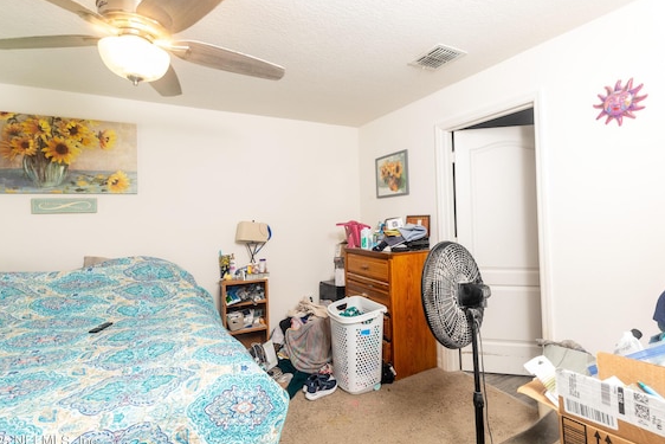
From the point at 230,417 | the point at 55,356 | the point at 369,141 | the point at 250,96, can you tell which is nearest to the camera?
the point at 230,417

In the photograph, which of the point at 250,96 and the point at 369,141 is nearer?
the point at 250,96

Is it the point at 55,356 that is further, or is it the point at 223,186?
the point at 223,186

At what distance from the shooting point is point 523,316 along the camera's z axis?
7.56 ft

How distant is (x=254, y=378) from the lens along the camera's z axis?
46.9 inches

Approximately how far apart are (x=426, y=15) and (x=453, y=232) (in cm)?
155

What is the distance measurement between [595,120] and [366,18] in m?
1.31

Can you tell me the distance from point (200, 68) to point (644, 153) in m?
2.55

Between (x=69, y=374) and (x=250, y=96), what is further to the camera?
(x=250, y=96)

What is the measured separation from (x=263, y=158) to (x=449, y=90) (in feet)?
5.89

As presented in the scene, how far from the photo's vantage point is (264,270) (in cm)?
295

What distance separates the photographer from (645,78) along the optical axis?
1388 mm

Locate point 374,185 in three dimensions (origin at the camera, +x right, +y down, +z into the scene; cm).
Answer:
(45, -39, 329)

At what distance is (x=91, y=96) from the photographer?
253cm

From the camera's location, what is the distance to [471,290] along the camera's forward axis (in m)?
1.26

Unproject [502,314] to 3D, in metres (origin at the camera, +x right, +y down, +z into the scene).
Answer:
(1.31, 0.70, 2.38)

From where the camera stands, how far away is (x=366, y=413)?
1996 millimetres

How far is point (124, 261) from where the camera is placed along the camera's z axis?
7.71ft

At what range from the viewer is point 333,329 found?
2342 millimetres

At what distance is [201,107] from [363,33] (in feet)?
5.82

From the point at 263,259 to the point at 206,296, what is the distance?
0.66m

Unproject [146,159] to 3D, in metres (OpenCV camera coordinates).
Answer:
(-1.56, -0.53, 2.69)

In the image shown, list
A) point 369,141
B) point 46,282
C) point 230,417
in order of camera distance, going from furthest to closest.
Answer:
point 369,141 > point 46,282 > point 230,417
